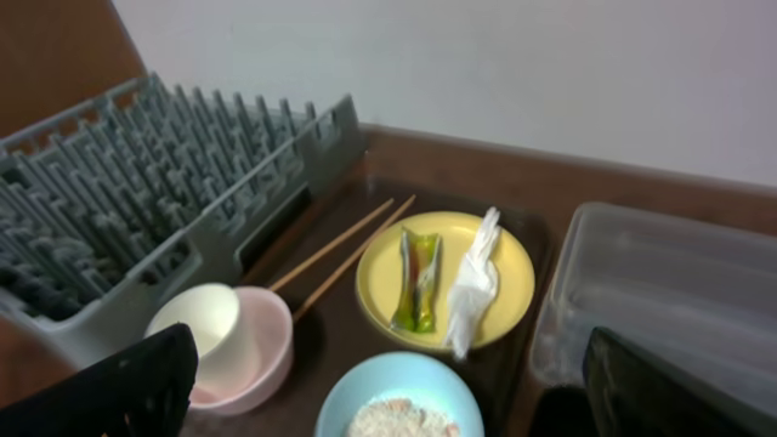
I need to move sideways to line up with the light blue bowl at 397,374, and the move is 1.0 cm to the right.
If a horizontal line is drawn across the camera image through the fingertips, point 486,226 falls above it.
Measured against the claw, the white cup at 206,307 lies left.
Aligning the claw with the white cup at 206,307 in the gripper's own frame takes 15.8 cm to the left and 14.5 cm down.
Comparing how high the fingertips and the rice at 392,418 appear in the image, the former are higher.
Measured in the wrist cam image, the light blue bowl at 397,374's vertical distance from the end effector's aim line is 18.5 cm down.
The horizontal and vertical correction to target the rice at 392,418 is 0.5 cm to the right and 21.4 cm down.
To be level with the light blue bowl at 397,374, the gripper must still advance 17.3 cm.
